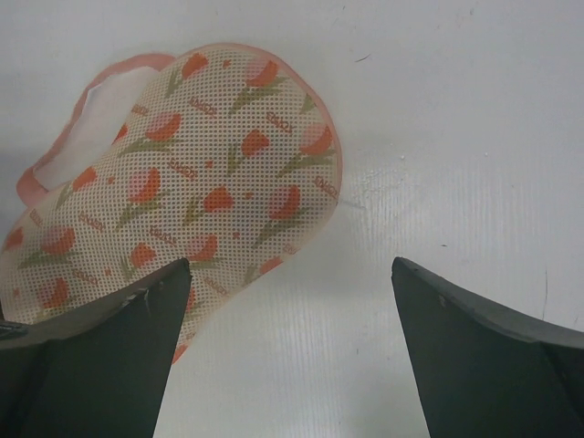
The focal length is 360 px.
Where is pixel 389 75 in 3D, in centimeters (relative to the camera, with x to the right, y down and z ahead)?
(8.0, -12.4, 29.6)

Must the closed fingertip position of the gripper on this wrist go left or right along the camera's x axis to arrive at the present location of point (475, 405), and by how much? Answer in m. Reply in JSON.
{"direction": "right", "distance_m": 0.045}

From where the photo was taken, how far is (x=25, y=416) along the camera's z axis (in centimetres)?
6.2

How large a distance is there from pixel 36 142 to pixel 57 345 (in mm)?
335

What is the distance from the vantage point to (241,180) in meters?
0.265

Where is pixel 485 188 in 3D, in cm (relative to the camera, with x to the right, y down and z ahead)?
(16.2, -3.0, 29.6)

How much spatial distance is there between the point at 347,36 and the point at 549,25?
0.161 metres

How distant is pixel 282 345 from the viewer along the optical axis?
32.1 cm

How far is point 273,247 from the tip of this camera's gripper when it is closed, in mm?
116

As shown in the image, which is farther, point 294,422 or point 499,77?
point 294,422

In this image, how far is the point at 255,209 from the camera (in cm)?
26.4

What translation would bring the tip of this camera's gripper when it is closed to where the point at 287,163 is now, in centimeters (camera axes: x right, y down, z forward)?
(-0.2, -6.2, 11.5)

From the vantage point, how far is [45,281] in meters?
0.281

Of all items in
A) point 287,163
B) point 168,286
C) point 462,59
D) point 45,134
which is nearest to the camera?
point 168,286

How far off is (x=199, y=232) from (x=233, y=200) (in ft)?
0.112

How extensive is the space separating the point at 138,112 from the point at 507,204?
309mm

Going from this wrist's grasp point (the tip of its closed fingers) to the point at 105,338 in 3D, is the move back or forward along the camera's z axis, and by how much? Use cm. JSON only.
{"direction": "back", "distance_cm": 6.6}

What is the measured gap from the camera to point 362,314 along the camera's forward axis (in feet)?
1.026

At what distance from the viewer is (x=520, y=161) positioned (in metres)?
0.292

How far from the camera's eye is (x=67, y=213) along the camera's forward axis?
27.6 cm

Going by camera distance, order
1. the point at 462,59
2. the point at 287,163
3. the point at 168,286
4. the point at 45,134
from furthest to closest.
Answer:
the point at 45,134
the point at 462,59
the point at 287,163
the point at 168,286

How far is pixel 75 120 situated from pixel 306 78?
0.212m

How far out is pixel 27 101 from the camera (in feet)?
1.057

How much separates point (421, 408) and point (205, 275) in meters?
0.226

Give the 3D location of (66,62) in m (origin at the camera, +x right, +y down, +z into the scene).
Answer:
(-0.204, -0.145, 0.317)

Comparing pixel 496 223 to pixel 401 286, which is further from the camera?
pixel 496 223
